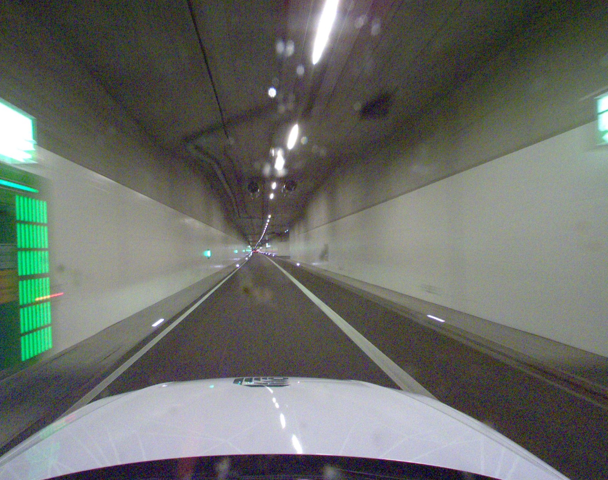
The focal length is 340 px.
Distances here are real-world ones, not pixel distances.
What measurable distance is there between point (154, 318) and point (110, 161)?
3.51 metres

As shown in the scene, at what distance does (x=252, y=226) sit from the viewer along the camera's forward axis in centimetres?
4989

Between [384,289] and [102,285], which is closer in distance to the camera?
[102,285]

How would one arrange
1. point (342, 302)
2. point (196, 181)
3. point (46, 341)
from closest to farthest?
point (46, 341)
point (342, 302)
point (196, 181)

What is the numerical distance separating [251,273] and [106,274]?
15.1 metres

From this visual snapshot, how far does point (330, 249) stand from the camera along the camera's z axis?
21.6m

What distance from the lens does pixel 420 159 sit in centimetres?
967

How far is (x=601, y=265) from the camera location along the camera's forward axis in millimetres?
4970

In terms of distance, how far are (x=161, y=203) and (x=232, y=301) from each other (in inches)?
152

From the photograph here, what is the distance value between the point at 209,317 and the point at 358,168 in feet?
33.4

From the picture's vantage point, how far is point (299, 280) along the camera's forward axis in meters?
15.9

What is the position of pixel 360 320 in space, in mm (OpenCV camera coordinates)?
(1104, 1641, 7152)

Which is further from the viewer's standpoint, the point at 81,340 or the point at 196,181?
the point at 196,181

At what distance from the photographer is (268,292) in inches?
460

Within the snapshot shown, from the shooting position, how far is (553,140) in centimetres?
559

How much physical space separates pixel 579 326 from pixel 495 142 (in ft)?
10.9

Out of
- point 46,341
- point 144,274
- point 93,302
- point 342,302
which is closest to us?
point 46,341

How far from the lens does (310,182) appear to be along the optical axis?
24.3m

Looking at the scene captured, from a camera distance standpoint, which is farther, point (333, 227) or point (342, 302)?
point (333, 227)

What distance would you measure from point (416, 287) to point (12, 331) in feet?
30.7

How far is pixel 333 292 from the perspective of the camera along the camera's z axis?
1152cm

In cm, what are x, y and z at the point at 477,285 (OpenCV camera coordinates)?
(347, 94, 748)

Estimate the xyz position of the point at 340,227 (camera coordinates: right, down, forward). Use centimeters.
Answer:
(185, -64, 1912)
